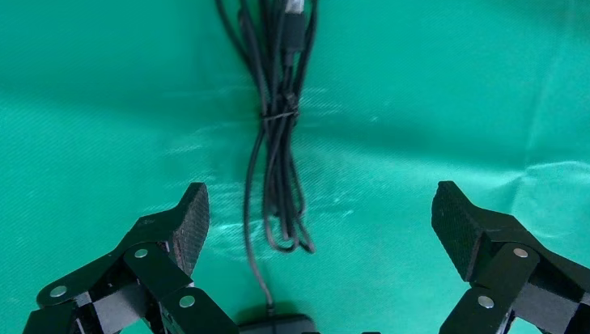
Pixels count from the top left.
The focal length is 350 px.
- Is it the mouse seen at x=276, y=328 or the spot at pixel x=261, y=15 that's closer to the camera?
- Looking at the mouse seen at x=276, y=328 and the spot at pixel x=261, y=15, what sits nearer the lens is the spot at pixel x=261, y=15.
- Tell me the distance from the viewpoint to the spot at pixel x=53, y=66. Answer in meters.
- The estimated depth of the spot at pixel x=53, y=66 from the camera is 0.163 m.
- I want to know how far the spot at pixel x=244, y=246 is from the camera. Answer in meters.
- From where the picture was taken, the spot at pixel x=244, y=246 is about 0.203 m away.
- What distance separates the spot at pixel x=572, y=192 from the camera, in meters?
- Seen from the camera, the spot at pixel x=572, y=192 lies at a depth of 0.254 m.
